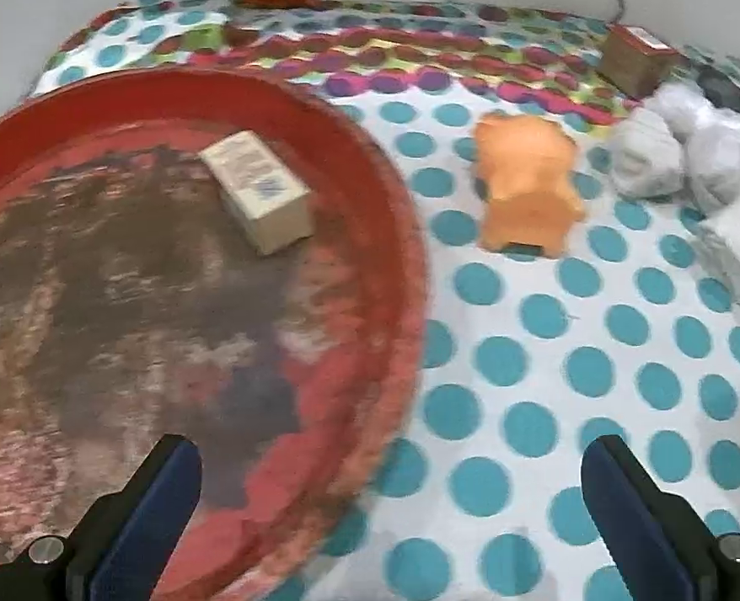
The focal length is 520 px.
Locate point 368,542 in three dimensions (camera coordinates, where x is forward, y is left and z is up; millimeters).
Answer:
(177, 1, -89)

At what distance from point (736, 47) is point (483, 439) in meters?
0.527

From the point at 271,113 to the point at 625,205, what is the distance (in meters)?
0.215

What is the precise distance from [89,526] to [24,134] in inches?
12.36

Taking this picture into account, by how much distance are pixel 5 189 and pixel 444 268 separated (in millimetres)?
288

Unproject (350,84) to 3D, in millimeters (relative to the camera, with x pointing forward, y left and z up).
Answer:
(336, 15, 149)

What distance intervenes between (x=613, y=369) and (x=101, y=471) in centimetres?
22.8

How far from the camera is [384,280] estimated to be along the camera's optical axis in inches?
9.09

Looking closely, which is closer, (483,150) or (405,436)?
(405,436)

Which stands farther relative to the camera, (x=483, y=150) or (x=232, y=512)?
(x=483, y=150)

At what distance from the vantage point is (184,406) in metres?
0.205

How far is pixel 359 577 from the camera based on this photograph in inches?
6.66

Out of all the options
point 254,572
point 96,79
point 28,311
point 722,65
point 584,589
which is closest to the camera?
point 254,572

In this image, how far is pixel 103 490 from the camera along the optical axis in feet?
0.597

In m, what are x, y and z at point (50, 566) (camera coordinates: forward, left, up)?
(0.064, 0.052, -0.043)

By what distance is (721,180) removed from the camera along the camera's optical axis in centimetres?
24.3

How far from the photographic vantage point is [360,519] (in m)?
0.182

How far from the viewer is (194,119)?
0.308 meters

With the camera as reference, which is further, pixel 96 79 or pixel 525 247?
pixel 96 79

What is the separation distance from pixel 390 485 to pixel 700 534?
0.440ft

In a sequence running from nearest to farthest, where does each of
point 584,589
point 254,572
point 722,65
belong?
point 254,572
point 584,589
point 722,65

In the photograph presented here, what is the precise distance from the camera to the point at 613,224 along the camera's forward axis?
0.268 meters

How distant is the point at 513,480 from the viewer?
190mm
